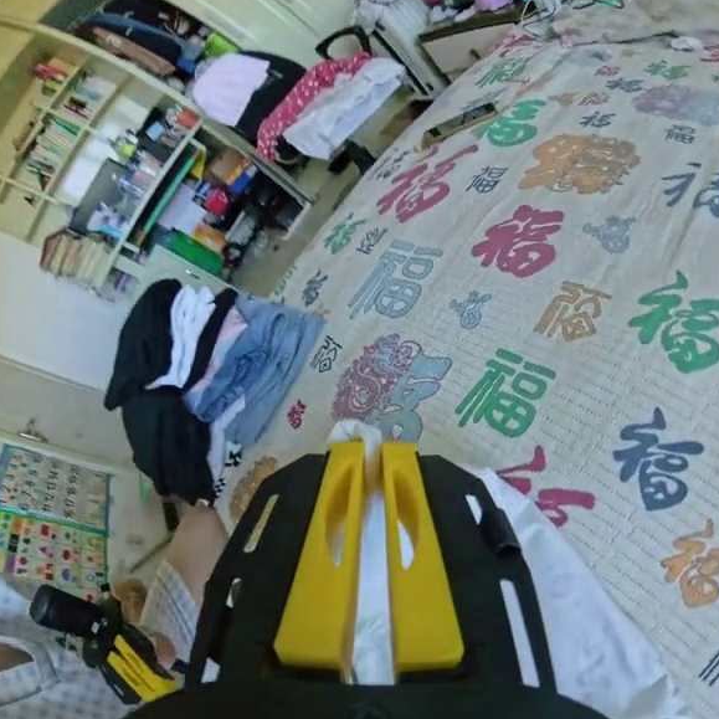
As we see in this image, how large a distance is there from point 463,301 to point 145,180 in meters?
1.890

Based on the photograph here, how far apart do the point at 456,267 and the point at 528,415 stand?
23.0 cm

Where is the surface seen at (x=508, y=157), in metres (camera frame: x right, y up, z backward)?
(0.227, 0.335, -0.496)

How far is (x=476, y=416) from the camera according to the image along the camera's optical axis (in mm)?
339

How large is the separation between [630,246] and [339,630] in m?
0.425

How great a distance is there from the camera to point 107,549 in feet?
3.848

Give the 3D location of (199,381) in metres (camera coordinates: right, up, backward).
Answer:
(-0.263, -0.027, -0.546)

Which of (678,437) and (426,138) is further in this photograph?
(426,138)

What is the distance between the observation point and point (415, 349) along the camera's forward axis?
1.428 feet

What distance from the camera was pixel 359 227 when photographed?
2.201ft

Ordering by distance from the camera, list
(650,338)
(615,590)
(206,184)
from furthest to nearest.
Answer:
(206,184) > (650,338) > (615,590)

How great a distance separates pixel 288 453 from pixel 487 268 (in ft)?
1.249

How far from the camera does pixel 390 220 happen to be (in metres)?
0.611

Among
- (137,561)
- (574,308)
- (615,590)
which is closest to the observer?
(615,590)

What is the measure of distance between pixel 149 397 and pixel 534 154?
0.709 metres

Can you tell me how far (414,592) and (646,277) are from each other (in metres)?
0.376

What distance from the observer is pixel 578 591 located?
0.197 meters

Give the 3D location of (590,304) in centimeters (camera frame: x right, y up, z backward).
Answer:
(22.8, 6.6, -31.0)

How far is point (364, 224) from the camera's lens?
2.184ft

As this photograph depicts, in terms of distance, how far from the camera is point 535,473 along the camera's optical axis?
272 mm

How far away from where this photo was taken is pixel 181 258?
182.4cm

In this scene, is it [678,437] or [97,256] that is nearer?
[678,437]

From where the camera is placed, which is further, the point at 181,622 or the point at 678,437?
the point at 181,622
